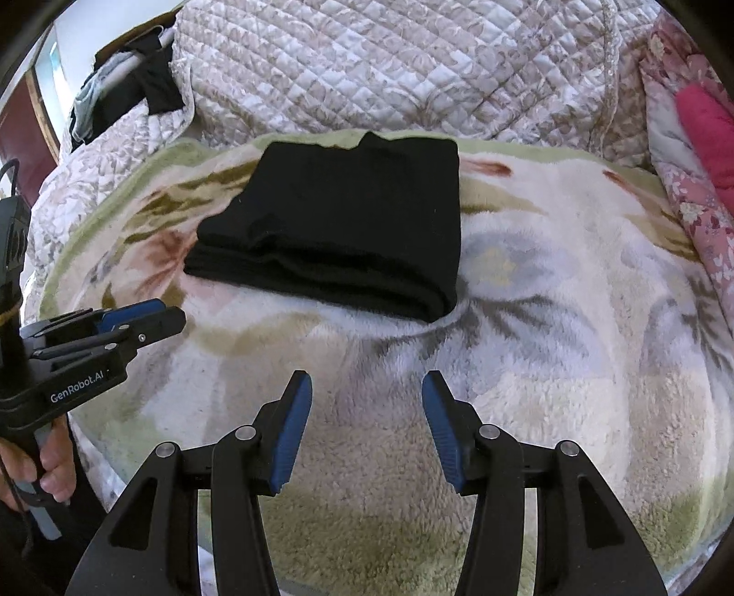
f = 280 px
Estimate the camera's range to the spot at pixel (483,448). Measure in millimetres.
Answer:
From where the picture was taken, the spot at pixel (483,448) is about 67 mm away.
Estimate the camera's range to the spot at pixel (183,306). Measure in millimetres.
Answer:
From where the picture was taken, the spot at pixel (183,306) is about 193 mm away.
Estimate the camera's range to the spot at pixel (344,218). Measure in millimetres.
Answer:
From where the picture was taken, the spot at pixel (344,218) is about 187 mm away.
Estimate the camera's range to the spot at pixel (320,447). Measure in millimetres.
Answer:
From where the picture was taken, the spot at pixel (320,447) is about 119 mm away.
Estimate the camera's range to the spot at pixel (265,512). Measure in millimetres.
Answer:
From where the picture was taken, the spot at pixel (265,512) is about 99 mm away.
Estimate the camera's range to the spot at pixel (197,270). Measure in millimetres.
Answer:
From where the picture was taken, the spot at pixel (197,270) is about 204 mm away.
